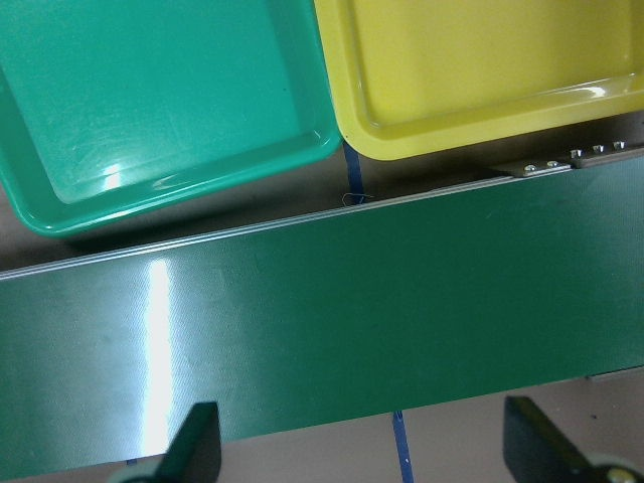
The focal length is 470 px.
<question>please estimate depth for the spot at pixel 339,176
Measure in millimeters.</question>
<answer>363 mm</answer>
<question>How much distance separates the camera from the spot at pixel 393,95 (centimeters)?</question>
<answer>34.7 cm</answer>
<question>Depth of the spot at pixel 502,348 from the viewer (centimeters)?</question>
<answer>32.5 cm</answer>
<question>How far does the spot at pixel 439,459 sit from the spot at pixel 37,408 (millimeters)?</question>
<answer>334 mm</answer>
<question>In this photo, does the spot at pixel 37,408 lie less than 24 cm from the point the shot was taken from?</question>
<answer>no</answer>
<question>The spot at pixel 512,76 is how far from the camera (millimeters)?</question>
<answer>346 mm</answer>
